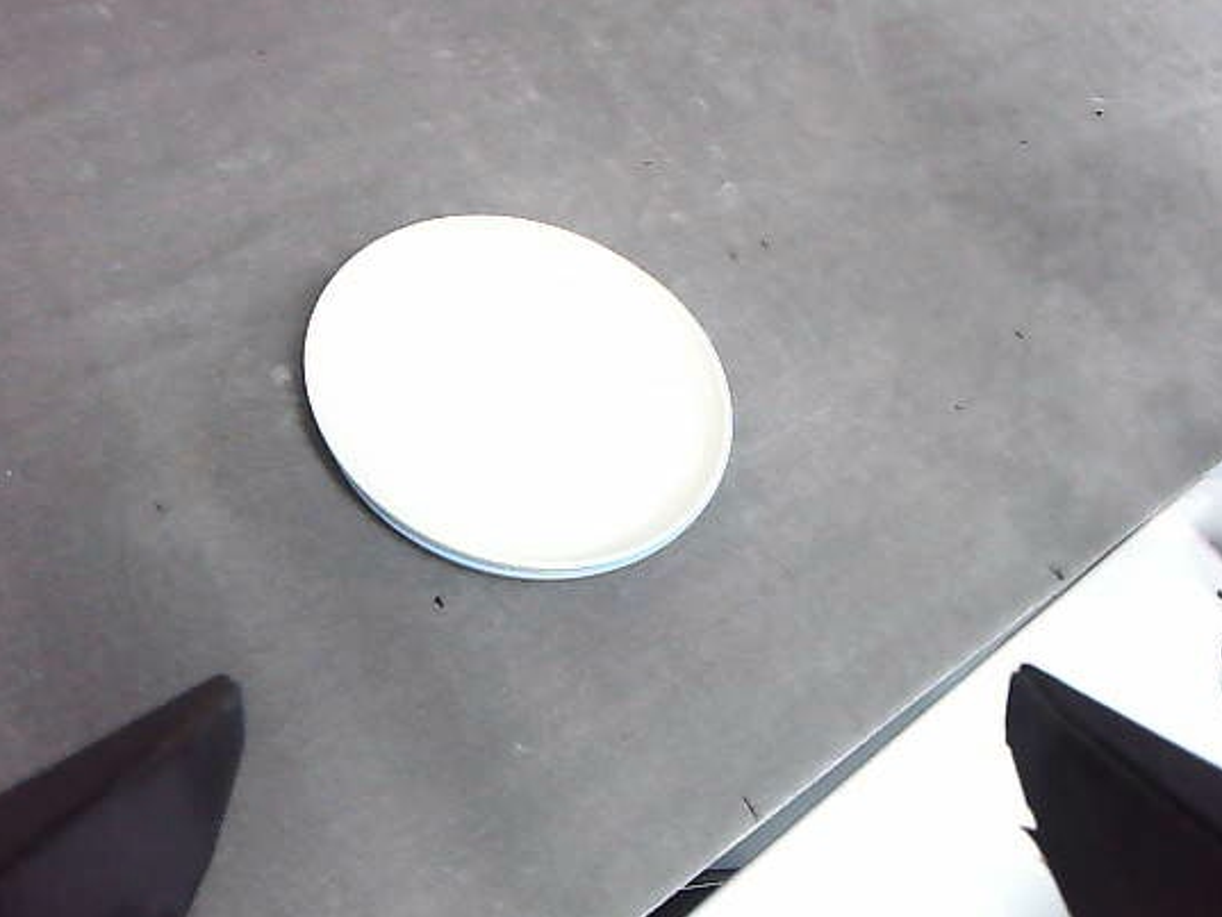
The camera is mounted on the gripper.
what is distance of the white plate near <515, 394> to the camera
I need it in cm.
roughly 50.5 centimetres

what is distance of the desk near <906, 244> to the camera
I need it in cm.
roughly 64.4 centimetres

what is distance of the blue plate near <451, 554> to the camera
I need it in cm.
roughly 45.5 centimetres

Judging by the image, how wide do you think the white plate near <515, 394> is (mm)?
roughly 213 millimetres

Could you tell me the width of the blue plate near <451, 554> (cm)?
roughly 21.3 centimetres

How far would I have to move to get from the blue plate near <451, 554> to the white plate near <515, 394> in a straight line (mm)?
roughly 92 millimetres

